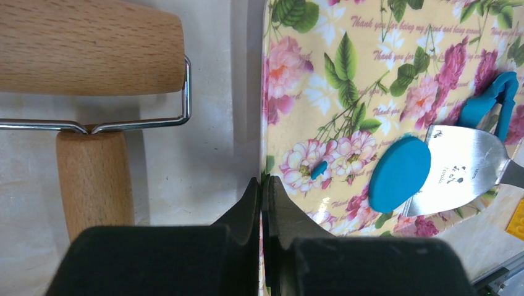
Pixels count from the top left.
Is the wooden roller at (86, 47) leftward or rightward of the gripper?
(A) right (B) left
(B) left

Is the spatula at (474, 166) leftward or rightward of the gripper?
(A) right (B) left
(A) right

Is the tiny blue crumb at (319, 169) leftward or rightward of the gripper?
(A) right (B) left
(A) right

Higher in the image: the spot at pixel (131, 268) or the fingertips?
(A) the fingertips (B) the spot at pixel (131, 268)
(A) the fingertips

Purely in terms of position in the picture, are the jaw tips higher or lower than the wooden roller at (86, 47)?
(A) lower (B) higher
(A) lower

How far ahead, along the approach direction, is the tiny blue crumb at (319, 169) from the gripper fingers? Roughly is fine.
14 millimetres

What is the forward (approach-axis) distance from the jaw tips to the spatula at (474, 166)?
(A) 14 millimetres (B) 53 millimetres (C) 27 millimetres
(B) 53 millimetres

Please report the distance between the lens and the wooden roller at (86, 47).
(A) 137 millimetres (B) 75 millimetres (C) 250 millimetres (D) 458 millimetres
(B) 75 millimetres

